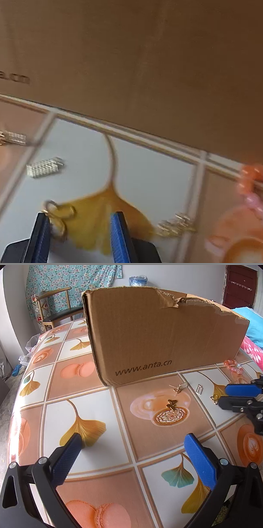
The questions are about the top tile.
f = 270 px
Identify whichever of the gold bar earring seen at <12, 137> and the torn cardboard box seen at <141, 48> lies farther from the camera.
The gold bar earring.
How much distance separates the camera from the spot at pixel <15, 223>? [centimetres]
11 centimeters.
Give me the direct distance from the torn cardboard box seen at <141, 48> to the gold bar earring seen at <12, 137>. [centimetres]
9 centimeters.
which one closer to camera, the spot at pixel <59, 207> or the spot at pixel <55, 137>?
The spot at pixel <59, 207>.
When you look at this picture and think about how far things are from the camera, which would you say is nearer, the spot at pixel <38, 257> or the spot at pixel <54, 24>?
The spot at pixel <38, 257>.
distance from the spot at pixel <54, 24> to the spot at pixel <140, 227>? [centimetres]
11 centimeters.
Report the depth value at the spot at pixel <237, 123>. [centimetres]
14 centimeters.
